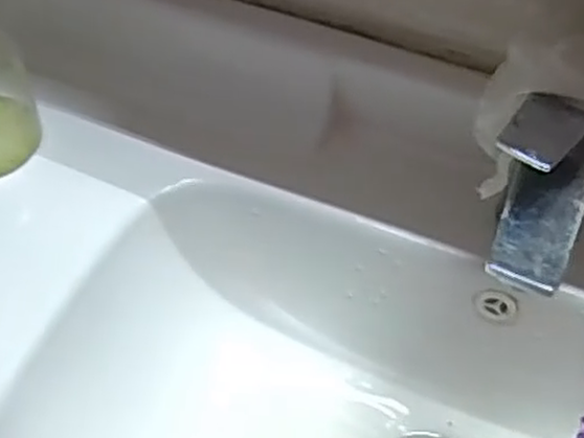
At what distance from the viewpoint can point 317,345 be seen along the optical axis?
23.75 inches

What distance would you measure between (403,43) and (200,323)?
25.7 centimetres

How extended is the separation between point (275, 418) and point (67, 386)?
154 millimetres

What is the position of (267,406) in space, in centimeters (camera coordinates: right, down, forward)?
(-1.8, 13.7, 56.2)

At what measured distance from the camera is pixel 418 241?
54.2cm

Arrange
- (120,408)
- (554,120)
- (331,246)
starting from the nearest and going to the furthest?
(554,120)
(120,408)
(331,246)

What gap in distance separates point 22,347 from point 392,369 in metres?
0.274

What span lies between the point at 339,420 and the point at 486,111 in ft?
0.869

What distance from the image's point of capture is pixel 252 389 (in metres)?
0.563

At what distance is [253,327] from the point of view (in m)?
0.589

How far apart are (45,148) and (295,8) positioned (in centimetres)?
22.0

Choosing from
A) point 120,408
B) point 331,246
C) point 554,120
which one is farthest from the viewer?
point 331,246

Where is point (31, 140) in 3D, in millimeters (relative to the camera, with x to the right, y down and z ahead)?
(-196, -59, 566)

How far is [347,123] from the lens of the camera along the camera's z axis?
583 mm

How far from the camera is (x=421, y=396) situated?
1.941ft

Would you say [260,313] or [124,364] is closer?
[124,364]

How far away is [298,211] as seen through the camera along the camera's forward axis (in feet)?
1.835

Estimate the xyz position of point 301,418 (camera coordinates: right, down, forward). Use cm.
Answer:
(0.7, 14.7, 56.7)

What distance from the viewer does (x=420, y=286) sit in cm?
56.4

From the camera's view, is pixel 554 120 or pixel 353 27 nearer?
pixel 554 120

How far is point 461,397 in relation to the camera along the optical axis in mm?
581

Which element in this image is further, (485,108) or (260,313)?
(260,313)

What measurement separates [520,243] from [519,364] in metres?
0.199
